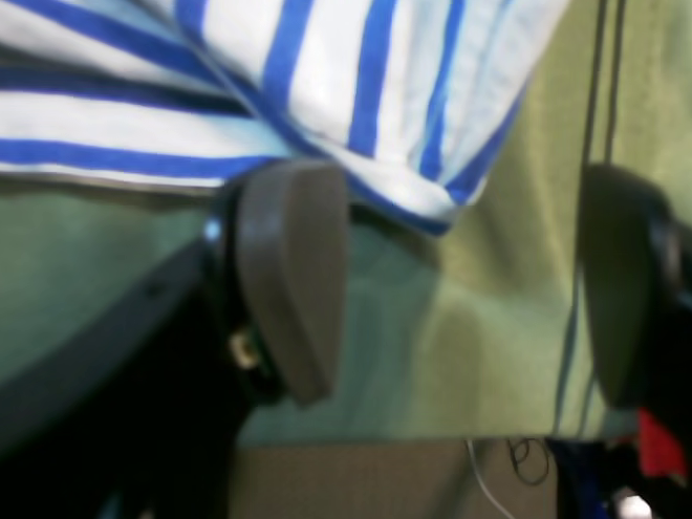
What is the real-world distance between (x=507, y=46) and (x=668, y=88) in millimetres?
75

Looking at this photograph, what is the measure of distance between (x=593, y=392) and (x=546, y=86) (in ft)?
0.286

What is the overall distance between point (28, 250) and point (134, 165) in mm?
33

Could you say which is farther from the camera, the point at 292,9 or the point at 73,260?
the point at 73,260

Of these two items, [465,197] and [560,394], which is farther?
[560,394]

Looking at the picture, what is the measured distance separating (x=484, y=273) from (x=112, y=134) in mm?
98

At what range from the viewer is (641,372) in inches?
3.25

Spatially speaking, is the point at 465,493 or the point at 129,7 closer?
the point at 129,7

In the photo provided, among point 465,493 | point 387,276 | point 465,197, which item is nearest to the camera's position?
point 465,197

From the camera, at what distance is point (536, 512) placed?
36.21 inches

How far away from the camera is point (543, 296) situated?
153mm

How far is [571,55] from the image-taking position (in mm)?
146

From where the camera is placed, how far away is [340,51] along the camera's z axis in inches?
4.93

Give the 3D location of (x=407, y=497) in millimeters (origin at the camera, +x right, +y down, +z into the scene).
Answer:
(100, 376, 912)

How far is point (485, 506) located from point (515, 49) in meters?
0.948

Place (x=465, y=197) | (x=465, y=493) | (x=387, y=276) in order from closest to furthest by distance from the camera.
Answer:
1. (x=465, y=197)
2. (x=387, y=276)
3. (x=465, y=493)

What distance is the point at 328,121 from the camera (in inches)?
4.90

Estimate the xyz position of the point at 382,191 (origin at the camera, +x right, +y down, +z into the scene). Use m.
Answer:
(0.008, -0.015, 0.124)

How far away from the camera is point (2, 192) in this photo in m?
0.156

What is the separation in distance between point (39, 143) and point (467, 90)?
10.2 cm

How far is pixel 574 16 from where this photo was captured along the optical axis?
145mm

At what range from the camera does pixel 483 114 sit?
108mm

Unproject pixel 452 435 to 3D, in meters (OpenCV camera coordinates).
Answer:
(0.030, 0.049, 0.158)
